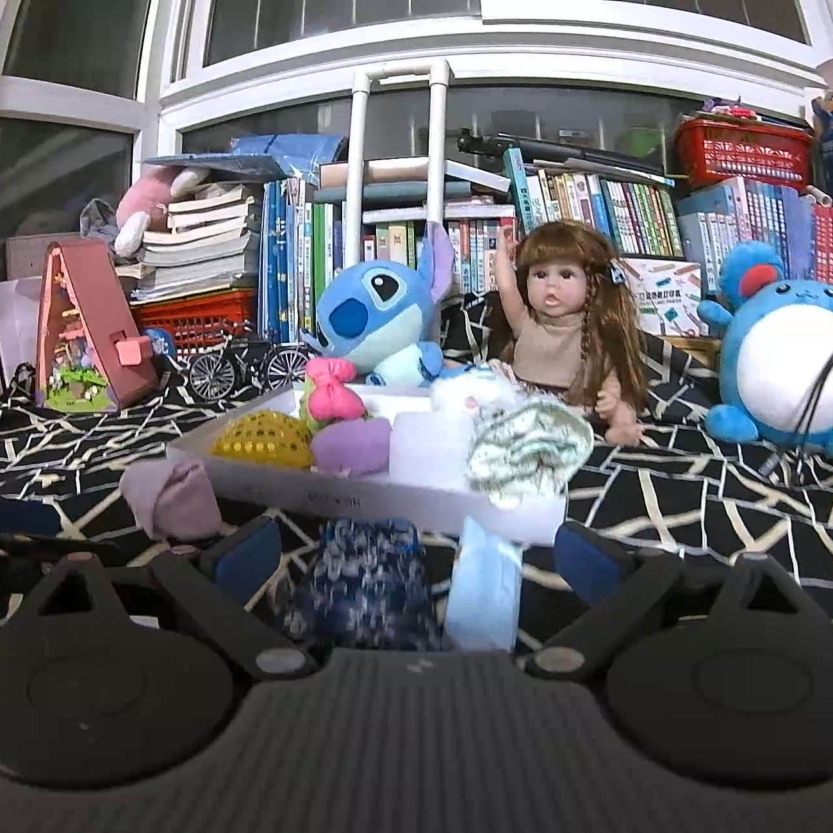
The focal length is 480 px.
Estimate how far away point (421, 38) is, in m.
0.63
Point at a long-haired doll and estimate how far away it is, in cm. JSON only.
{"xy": [568, 305], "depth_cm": 46.3}
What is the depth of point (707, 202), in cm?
53.4
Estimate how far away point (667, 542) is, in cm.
26.7
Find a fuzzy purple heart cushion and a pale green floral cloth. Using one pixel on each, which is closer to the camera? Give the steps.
Fuzzy purple heart cushion: pixel (354, 446), depth: about 35.9 cm
Pale green floral cloth: pixel (525, 452), depth: about 29.8 cm
Compare the depths: 29.8 < 35.9
Answer: pale green floral cloth
